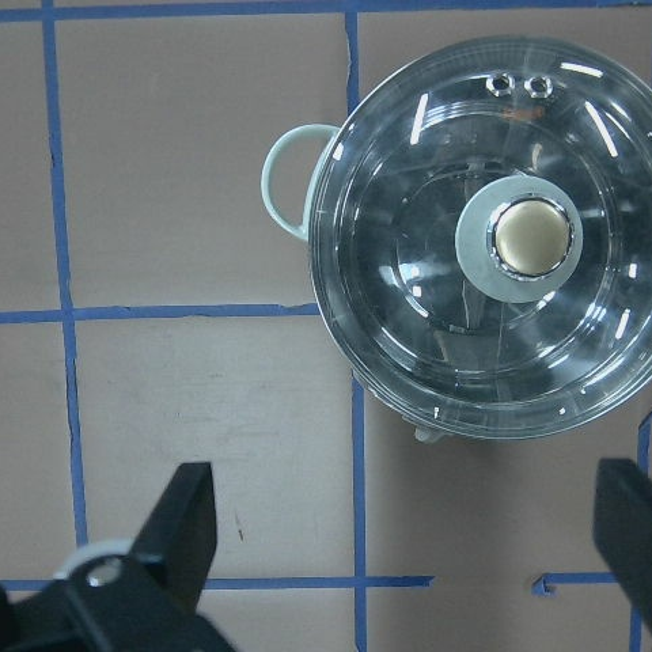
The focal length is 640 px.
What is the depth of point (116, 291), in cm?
52.0
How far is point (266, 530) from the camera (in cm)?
54.1
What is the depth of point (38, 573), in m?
0.55
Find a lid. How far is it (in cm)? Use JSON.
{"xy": [511, 211], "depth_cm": 32.0}
